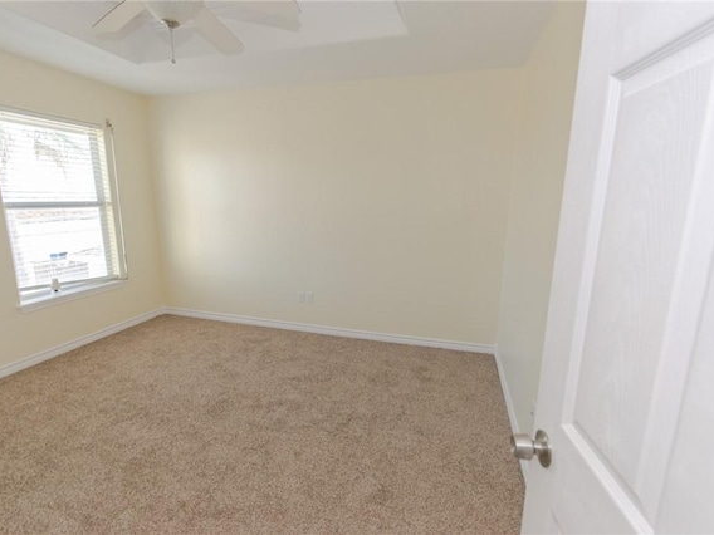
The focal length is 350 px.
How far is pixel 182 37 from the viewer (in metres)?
2.57

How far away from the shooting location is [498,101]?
2810 millimetres

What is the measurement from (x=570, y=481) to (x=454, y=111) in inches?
113

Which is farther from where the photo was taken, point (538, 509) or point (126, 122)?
point (126, 122)

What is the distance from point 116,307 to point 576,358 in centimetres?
414

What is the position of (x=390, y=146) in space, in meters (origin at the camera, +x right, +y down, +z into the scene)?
(0.29, -1.07, 3.11)

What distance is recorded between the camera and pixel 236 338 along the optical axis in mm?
3516

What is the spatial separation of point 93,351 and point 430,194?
3321 millimetres

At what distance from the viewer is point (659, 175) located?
440mm

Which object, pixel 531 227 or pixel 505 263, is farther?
pixel 505 263

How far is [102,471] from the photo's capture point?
1.81m

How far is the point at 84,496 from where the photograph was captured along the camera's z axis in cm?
166

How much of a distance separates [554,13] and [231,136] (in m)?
2.83

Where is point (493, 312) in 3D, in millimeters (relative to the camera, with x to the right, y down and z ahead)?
(1221, 399, 3169)

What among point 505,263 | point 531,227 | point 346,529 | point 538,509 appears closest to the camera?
point 538,509

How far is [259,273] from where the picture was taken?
3.76 meters

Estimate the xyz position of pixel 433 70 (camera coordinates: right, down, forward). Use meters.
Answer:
(0.61, -1.57, 2.83)

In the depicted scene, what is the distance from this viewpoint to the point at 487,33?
85.3 inches

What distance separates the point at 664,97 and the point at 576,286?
12.1 inches

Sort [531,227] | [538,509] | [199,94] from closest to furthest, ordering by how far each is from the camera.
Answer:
[538,509] < [531,227] < [199,94]

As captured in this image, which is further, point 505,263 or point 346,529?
point 505,263

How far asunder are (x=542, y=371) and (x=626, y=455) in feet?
0.96

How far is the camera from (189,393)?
253 cm
